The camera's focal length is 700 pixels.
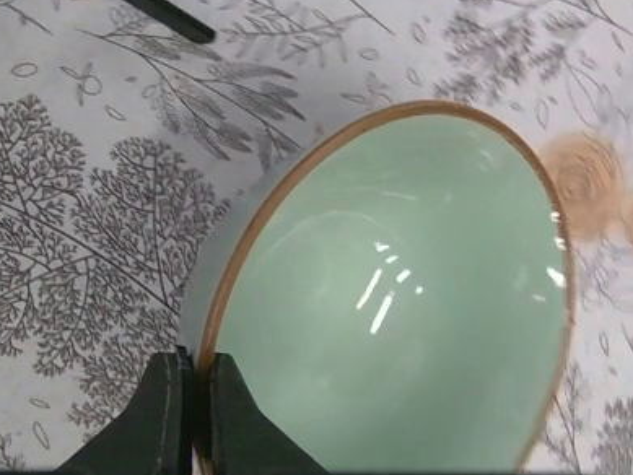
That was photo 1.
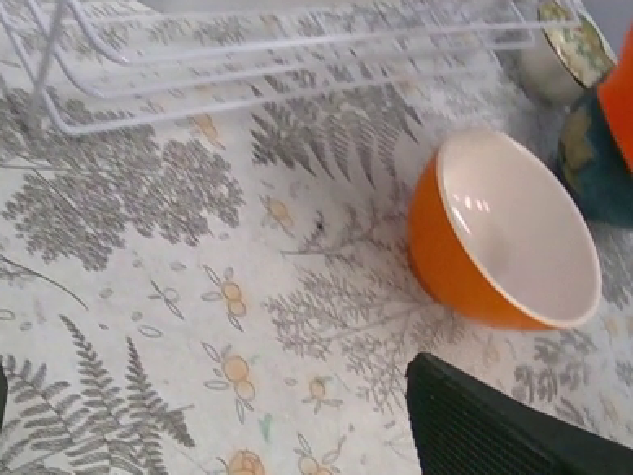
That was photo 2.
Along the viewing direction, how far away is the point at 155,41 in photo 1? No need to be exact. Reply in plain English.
Looks like 216 mm.
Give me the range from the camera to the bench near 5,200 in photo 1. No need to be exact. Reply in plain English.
Its depth is about 196 mm.
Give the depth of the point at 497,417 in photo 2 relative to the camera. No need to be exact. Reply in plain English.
Roughly 106 mm from the viewpoint.
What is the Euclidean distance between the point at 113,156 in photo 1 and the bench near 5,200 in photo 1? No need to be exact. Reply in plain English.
roughly 35 mm
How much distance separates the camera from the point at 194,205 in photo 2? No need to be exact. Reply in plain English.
About 324 mm from the camera.
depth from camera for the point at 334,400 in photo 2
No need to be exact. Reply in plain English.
It's about 320 mm away.
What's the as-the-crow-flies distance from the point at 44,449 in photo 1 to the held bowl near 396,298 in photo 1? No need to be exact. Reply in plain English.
Roughly 113 mm.
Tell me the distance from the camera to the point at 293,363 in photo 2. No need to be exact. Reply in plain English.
That's 316 mm.
